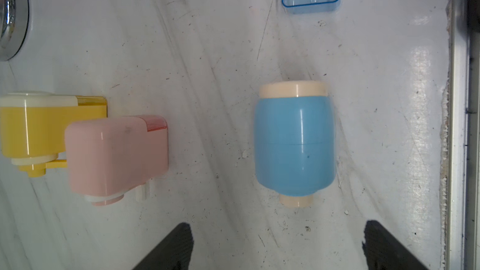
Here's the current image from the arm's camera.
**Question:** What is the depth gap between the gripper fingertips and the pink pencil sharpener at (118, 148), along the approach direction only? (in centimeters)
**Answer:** Around 9.3 centimeters to go.

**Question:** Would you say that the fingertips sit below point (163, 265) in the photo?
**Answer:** No.

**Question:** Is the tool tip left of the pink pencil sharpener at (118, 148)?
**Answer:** no

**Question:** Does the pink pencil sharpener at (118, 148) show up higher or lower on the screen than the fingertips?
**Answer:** In the image, the pink pencil sharpener at (118, 148) appears higher than the fingertips.

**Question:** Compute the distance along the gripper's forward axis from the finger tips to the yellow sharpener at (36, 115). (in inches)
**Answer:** Estimated 4.9 inches.

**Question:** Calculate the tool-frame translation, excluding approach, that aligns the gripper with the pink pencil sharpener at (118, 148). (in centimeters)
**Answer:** Move the gripper 13.5 centimeters to the left and 2.6 centimeters down.

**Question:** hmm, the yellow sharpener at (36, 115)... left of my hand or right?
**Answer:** The answer is left.

